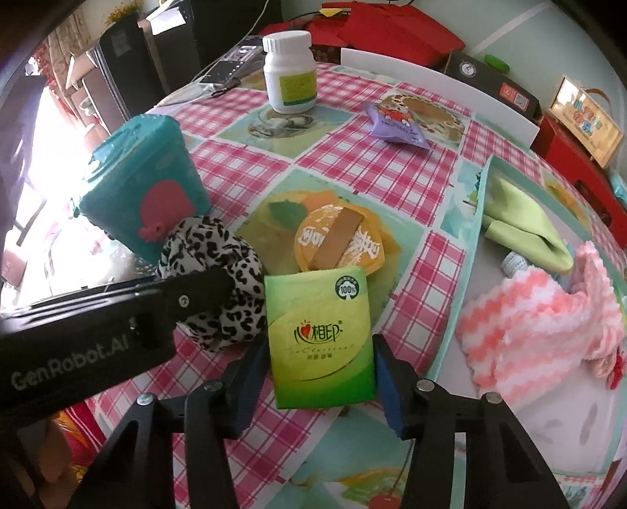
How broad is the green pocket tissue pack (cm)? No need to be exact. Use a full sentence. From the image, the width of the green pocket tissue pack is estimated at 4 centimetres.
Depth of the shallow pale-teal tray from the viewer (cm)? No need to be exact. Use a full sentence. Relative to the camera, the shallow pale-teal tray sits at a depth of 14 centimetres.
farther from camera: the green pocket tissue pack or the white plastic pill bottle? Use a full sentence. In this photo, of the green pocket tissue pack and the white plastic pill bottle, the more distant one is the white plastic pill bottle.
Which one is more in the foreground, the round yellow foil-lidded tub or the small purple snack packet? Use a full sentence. Between the round yellow foil-lidded tub and the small purple snack packet, the lens is nearest to the round yellow foil-lidded tub.
